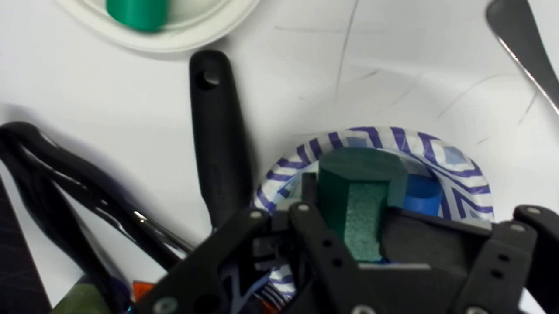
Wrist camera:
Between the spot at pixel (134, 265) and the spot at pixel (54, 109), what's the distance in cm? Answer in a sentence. The segment joining the spot at pixel (134, 265) and the spot at pixel (54, 109) has a length of 15.0 cm.
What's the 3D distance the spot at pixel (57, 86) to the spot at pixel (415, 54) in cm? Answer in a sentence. From the spot at pixel (57, 86) to the spot at pixel (415, 54) it is 23.7 cm.
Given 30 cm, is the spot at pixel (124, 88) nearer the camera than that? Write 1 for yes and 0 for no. 1
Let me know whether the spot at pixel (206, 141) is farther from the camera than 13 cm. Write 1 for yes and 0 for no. 1
